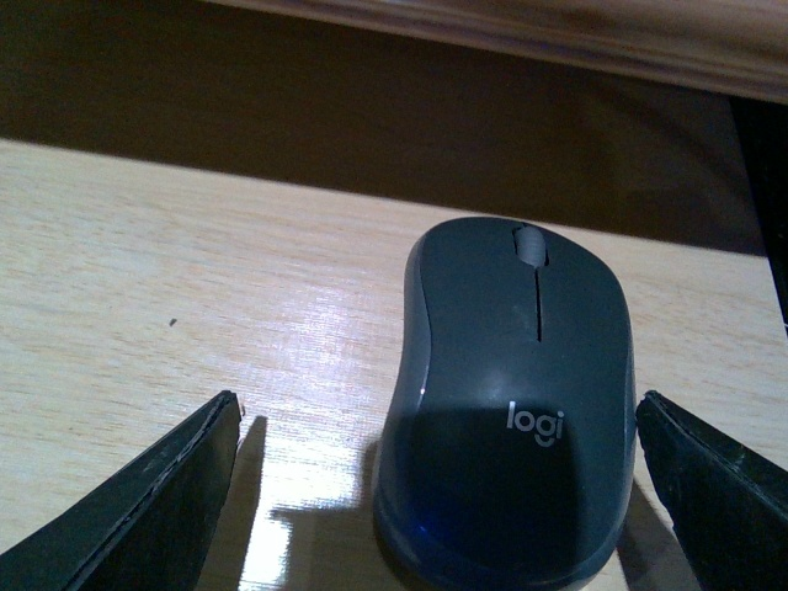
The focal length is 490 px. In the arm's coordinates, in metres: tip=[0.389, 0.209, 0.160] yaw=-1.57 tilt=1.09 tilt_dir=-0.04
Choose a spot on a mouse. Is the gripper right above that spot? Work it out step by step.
Mouse: pixel (505, 406)
Spot straight below the gripper: (432, 411)
Gap right in the picture ≈ 0.014 m
Gap up in the picture ≈ 0.000 m
Picture right, in the arm's axes = (cos(yaw), sin(yaw)) = (cos(-1.57), sin(-1.57)) = (0.001, -1.000)
Picture up, in the arm's axes = (-sin(yaw), cos(yaw)) = (1.000, 0.001)
Move = gap right × picture right + gap up × picture up = 0.014 × (0.001, -1.000) + 0.000 × (1.000, 0.001) = (0.000, -0.014) m
Target = tip + move = (0.389, 0.209) + (0.000, -0.014) = (0.389, 0.195) m
Length of the move = √(0.000² + (-0.014)²) = 0.014 m
Lined up (within 0.02 m)? 0.014 < 0.02, so yes
